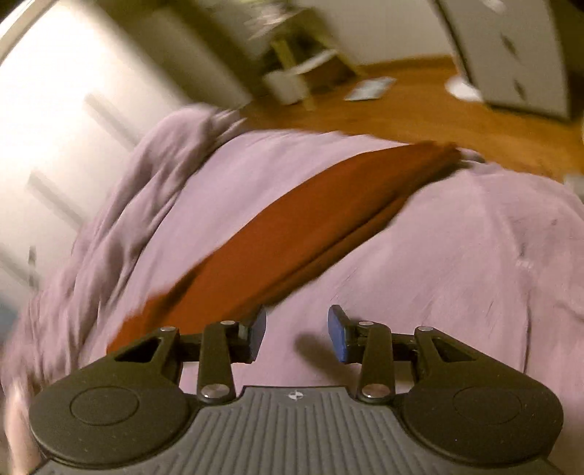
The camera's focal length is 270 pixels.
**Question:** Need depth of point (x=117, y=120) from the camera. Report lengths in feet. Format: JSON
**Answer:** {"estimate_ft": 5.3}

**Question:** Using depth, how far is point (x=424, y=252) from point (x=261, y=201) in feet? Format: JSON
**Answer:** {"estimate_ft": 0.7}

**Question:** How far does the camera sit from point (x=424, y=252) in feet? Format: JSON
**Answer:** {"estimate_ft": 0.5}

